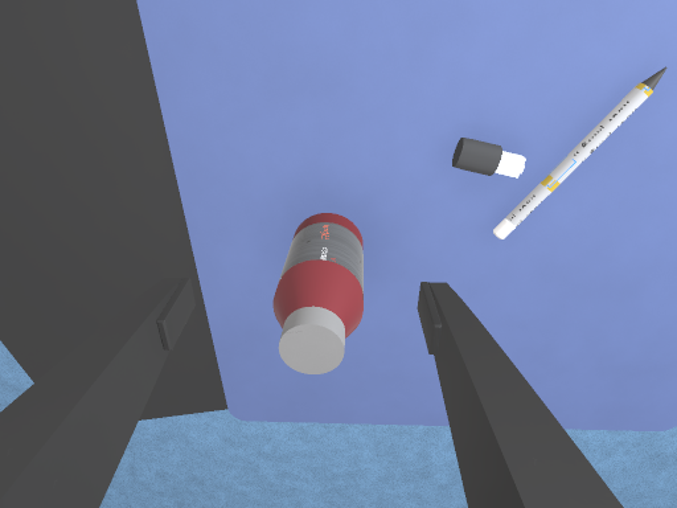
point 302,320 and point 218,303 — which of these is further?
point 218,303

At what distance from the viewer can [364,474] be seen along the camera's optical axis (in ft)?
5.242

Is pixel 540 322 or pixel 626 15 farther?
pixel 540 322

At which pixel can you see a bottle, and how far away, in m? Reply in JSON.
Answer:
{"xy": [320, 293], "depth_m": 0.197}

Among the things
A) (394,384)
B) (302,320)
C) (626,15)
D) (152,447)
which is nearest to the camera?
(302,320)

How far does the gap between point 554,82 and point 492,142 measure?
42 millimetres

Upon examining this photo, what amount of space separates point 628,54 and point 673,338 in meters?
0.207

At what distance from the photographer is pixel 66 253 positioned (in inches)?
11.55

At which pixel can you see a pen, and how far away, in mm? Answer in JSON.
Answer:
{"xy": [578, 154], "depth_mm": 232}

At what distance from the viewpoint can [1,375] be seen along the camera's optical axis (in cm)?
143.4

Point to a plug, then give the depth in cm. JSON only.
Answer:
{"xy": [487, 159], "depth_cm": 23.0}

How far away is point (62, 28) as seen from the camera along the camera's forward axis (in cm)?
22.4

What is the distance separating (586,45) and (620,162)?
0.071m

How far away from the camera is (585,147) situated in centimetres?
23.0

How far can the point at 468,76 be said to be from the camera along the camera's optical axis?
0.223 metres

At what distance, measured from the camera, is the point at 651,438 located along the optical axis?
142.0 centimetres

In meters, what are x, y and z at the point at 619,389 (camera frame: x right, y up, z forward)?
(0.222, -0.107, 0.326)

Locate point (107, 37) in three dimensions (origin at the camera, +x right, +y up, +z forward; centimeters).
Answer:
(-12.6, 11.8, 22.5)

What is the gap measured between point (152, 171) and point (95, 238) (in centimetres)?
7.1

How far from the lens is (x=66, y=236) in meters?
0.286
